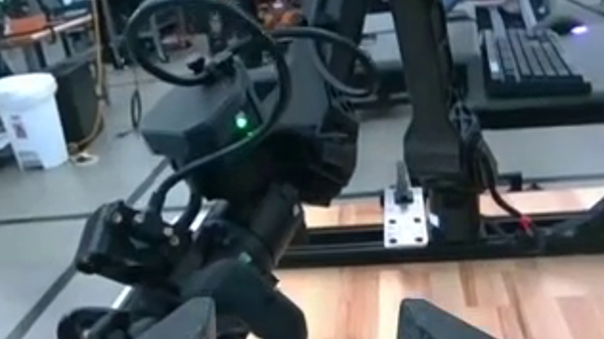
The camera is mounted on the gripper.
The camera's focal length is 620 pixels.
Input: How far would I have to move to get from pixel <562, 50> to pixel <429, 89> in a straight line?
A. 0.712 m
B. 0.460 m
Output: A
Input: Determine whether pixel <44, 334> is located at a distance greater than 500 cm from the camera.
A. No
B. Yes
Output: A
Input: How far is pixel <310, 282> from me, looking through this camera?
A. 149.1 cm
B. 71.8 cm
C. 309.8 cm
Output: B
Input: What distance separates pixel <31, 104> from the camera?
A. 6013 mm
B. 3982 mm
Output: B
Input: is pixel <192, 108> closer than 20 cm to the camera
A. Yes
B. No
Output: B
